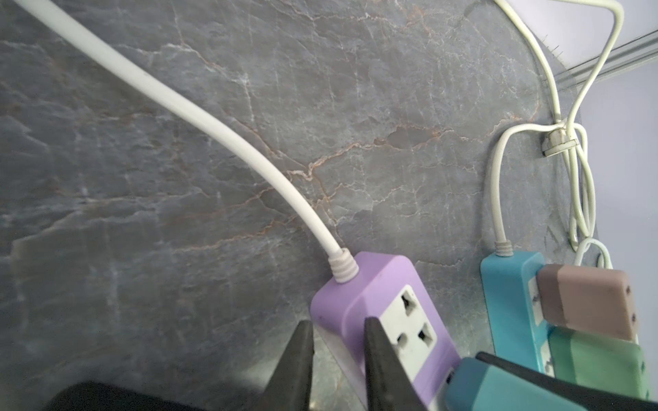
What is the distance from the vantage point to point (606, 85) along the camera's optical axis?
1.531ft

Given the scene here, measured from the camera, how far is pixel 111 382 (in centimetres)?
7.9

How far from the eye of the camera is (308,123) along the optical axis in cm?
13.1

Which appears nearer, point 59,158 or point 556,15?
point 59,158

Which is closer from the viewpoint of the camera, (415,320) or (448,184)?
(415,320)

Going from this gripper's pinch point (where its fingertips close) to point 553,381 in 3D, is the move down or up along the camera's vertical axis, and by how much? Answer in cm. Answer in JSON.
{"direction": "down", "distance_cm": 2.0}

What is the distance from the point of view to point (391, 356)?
0.072 m

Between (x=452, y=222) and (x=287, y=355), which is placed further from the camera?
(x=452, y=222)

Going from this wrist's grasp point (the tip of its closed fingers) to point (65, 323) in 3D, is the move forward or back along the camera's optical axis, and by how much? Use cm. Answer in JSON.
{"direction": "back", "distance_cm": 1.8}

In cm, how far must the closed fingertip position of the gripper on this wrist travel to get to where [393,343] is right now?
2.9

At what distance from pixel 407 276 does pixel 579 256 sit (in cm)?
35.3

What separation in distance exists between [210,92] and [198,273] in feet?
0.245

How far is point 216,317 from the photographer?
0.320 ft

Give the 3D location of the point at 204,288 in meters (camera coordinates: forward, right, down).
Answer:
(0.096, -0.054, 0.034)

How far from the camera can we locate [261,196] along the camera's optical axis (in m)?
0.112

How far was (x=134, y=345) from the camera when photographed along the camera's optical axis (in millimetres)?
83

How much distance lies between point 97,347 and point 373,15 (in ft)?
0.734

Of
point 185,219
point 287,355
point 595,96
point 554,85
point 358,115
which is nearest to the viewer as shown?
point 287,355

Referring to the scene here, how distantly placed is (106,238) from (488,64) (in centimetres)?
34.6

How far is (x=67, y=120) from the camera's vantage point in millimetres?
81

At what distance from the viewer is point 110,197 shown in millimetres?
84

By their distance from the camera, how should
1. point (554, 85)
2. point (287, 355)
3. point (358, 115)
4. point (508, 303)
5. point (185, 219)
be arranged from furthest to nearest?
point (554, 85) > point (508, 303) > point (358, 115) > point (185, 219) > point (287, 355)

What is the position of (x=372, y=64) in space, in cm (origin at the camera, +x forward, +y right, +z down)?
(16.3, 2.7, -9.0)

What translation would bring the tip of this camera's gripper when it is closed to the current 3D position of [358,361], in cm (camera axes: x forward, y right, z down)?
(-0.3, 1.0, 0.8)

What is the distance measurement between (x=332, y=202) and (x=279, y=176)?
4.0cm

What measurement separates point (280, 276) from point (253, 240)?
0.070 ft

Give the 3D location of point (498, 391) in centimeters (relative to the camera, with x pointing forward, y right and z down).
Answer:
(9.8, 7.0, 7.5)
